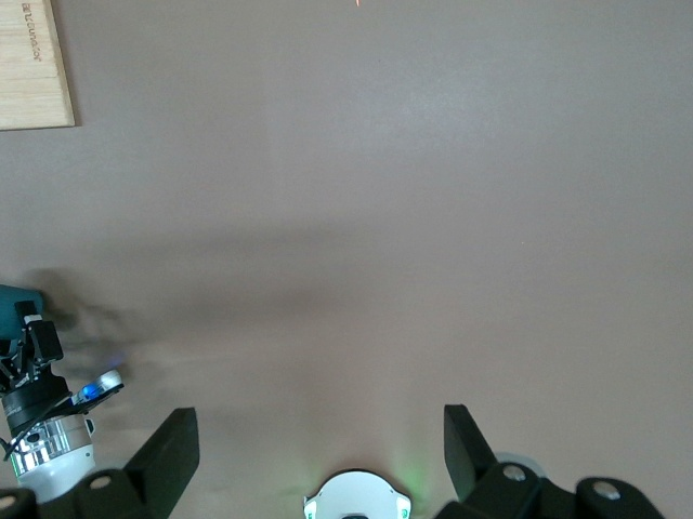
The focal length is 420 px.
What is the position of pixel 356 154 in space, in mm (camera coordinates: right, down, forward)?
(11, -154, 601)

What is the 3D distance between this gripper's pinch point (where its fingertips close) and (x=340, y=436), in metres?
0.603

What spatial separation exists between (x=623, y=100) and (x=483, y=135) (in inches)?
7.77

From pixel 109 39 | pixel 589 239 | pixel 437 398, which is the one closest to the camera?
pixel 109 39

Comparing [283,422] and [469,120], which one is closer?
[469,120]

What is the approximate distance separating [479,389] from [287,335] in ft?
1.076

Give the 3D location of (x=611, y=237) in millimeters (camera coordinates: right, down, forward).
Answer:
(394, -36, 625)

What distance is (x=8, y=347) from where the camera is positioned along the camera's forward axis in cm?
52.3

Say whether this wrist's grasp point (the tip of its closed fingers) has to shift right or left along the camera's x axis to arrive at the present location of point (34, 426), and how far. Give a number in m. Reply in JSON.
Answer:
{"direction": "left", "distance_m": 0.358}

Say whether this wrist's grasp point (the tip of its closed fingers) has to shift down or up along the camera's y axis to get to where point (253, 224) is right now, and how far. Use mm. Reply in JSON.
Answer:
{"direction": "up", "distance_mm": 115}

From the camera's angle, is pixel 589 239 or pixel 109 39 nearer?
pixel 109 39

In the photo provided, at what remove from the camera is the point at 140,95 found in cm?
58.5

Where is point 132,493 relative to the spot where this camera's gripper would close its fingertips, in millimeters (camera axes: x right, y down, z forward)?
(-42, -3, -62)

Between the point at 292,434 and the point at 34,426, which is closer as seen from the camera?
the point at 34,426

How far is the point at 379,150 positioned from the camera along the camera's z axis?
600 millimetres

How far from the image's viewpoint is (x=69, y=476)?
0.488m

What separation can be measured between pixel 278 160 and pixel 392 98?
0.598ft

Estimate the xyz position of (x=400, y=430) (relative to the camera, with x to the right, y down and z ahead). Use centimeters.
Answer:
(8.7, 29.0, 71.2)

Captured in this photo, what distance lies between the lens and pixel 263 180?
24.09 inches

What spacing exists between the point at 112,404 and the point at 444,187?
0.654 m

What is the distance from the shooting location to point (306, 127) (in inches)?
23.33

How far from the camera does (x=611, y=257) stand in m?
0.633

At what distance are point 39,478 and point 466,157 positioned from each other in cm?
67.0

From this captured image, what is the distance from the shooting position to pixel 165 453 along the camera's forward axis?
123 millimetres

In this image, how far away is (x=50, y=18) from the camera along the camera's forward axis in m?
0.557

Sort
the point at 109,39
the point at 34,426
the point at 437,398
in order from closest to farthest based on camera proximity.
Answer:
the point at 34,426
the point at 109,39
the point at 437,398

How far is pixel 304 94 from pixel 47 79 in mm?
354
